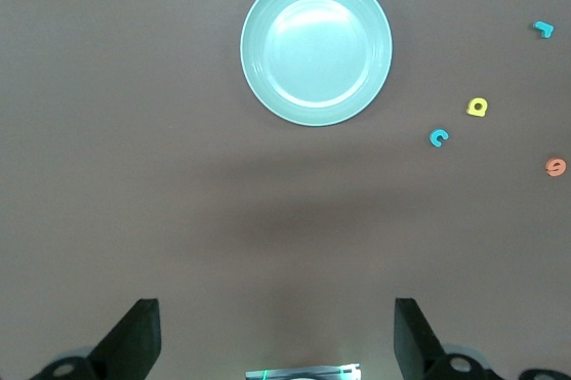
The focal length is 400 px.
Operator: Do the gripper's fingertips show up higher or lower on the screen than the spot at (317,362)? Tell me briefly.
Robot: In the photo, the gripper's fingertips appear higher than the spot at (317,362).
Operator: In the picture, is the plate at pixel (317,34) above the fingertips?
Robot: Yes.
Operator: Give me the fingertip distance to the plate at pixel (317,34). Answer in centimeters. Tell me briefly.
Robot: The gap between the jaw tips and the plate at pixel (317,34) is about 42.9 centimetres.
